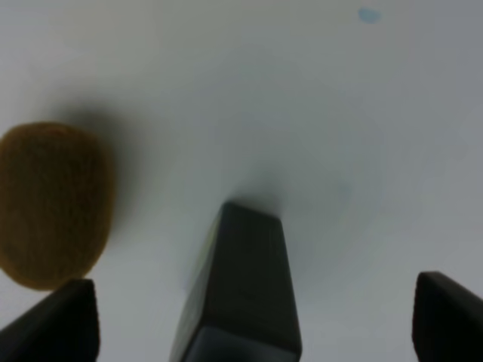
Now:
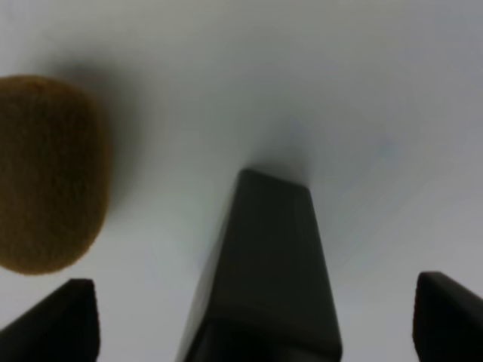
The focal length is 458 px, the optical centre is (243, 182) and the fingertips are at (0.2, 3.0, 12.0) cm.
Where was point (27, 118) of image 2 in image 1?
[52, 160]
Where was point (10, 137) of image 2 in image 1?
[37, 176]
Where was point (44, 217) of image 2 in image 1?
[60, 242]
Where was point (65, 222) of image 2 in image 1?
[76, 246]
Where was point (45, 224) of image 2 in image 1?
[60, 247]
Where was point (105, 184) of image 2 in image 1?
[110, 213]
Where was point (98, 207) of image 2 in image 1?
[103, 233]
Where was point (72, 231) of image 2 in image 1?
[81, 254]
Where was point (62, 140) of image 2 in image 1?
[79, 179]
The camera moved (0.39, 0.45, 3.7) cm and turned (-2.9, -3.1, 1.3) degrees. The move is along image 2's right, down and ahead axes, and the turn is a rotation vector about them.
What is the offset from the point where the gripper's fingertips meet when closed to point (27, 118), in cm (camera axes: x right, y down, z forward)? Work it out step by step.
Match in image 1: (52, 160)
Lens distortion: small
With the camera's turn undone = (52, 160) rotated by (2.9, 3.1, -1.3) degrees = (79, 141)
Shift in x = 79 - 27 = 52 px
Pixels from centre = 79 - 243 = -164 px
Depth = (focal length · move right - pixels from centre · move ahead) / shift = (458 · 0.39 - (-164) · 3.7) / 52 = (178.62 - (-606.8)) / 52 = 785.42 / 52 = 15.1 cm
Right of the camera = (x - centre x) · depth / focal length = (27 - 243) · 15.1 / 458 = -7.1 cm
Down from the camera = (y - centre y) · depth / focal length = (118 - 182) · 15.1 / 458 = -2.1 cm
From the fingertips = (right, down, depth) - fingertips = (-7.1, -2.1, 15.1) - (0.2, 3.0, 12.0) = (-7.3, -5.1, 3.1) cm
Between the fingers? no
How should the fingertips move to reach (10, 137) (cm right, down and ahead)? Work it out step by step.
Match in image 1: (37, 176)
Lens distortion: small
With the camera's turn undone = (37, 176) rotated by (2.9, 3.1, -1.3) degrees = (65, 157)
Shift in x = 65 - 10 = 55 px
Pixels from centre = 65 - 243 = -178 px
Depth = (focal length · move right - pixels from centre · move ahead) / shift = (458 · 0.39 - (-178) · 3.7) / 55 = (178.62 - (-658.6)) / 55 = 837.22 / 55 = 15.2 cm
Right of the camera = (x - centre x) · depth / focal length = (10 - 243) · 15.2 / 458 = -7.7 cm
Down from the camera = (y - centre y) · depth / focal length = (137 - 182) · 15.2 / 458 = -1.5 cm
From the fingertips = (right, down, depth) - fingertips = (-7.7, -1.5, 15.2) - (0.2, 3.0, 12.0) = (-7.9, -4.5, 3.2) cm
Between the fingers? no
